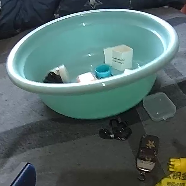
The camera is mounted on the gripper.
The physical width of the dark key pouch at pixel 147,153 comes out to 1.0 in.
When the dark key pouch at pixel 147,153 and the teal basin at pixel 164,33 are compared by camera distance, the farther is the teal basin.
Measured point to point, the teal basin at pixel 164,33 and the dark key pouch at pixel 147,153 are 7.7 in apart.
